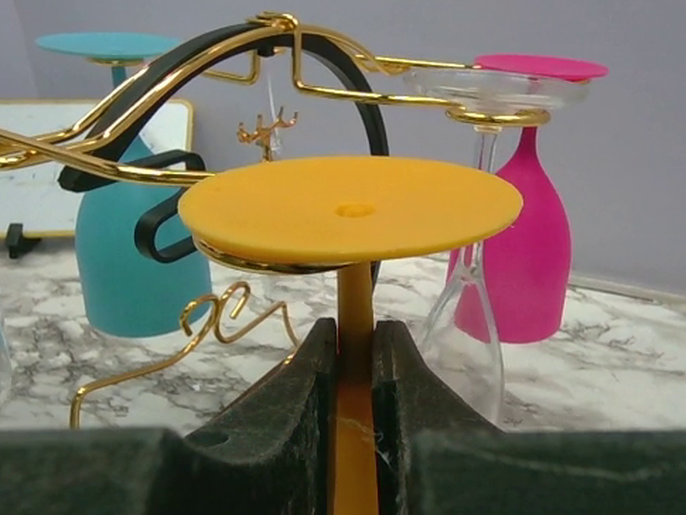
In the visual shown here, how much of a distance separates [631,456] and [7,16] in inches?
38.02

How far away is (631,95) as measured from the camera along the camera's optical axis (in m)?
0.552

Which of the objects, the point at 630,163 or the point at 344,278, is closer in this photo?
the point at 344,278

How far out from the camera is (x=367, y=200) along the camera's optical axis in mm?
129

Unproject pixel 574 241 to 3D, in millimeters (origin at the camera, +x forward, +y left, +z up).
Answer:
(642, -275, 19)

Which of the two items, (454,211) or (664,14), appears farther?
(664,14)

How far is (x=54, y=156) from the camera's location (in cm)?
17.2

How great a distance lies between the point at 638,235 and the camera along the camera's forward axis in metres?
0.610

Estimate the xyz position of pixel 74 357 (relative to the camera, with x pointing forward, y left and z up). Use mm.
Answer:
(506, 236, -88)

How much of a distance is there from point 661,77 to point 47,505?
63.5cm

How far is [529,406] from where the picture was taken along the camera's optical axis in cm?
44.6

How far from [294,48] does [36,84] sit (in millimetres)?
745

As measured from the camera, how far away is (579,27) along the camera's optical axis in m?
0.546

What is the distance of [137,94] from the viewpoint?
20.6 cm

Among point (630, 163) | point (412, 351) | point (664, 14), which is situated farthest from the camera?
point (630, 163)

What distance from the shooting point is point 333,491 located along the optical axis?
4.73 inches

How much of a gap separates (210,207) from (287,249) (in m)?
0.030

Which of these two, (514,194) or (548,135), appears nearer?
(514,194)

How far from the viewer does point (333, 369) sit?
119 millimetres

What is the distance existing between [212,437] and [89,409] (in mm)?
423

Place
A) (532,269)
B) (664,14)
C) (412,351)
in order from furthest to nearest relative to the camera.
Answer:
(664,14)
(532,269)
(412,351)

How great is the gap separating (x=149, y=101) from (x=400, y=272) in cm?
46.8

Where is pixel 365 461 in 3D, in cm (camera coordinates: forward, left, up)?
(12.7, -0.5, -4.7)
